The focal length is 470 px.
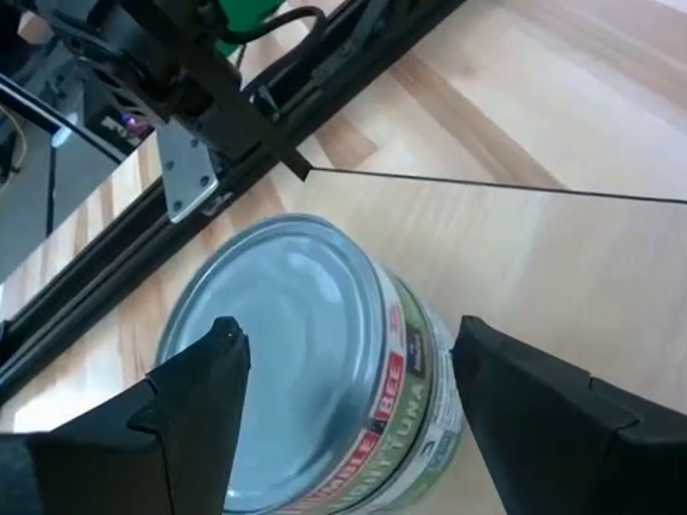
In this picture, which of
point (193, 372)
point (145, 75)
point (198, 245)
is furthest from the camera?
point (198, 245)

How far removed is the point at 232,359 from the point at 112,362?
1.034ft

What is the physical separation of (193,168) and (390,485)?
0.977ft

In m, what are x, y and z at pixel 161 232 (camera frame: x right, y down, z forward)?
(-0.145, -0.020, 0.357)

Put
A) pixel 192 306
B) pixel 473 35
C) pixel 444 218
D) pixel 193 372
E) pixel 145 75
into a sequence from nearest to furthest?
pixel 193 372, pixel 192 306, pixel 444 218, pixel 145 75, pixel 473 35

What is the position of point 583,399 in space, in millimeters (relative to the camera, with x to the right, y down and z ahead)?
(34, 20, 69)

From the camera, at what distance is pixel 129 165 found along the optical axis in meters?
0.485

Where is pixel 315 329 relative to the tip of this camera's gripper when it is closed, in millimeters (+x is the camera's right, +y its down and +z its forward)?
(-9, -1, 14)

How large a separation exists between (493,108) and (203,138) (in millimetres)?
192

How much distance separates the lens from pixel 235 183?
0.342 metres

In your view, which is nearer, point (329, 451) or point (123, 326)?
point (329, 451)

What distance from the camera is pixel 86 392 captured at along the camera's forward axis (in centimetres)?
34.9

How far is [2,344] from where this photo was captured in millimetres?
427

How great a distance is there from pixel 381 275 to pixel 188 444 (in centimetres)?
7.3

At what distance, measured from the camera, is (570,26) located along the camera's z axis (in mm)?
258

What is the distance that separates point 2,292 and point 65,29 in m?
0.434

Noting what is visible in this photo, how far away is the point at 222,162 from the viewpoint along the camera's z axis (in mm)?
342

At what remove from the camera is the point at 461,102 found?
276 millimetres

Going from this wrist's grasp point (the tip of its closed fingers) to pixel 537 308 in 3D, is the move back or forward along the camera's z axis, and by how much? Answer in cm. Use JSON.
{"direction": "forward", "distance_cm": 4.7}

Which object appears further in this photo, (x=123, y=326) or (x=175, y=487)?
(x=123, y=326)

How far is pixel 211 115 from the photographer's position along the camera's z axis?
307 mm

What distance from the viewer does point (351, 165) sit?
0.996 feet

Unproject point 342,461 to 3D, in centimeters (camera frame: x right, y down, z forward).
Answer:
(0.0, 4.7, 10.7)

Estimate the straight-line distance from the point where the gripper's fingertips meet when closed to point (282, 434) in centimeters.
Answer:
3.0

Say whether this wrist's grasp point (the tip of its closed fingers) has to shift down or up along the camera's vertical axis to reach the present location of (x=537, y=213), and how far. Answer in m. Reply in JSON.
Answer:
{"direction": "up", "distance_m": 0.036}

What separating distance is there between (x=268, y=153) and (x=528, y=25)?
18.2 cm

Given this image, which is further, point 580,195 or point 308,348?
point 580,195
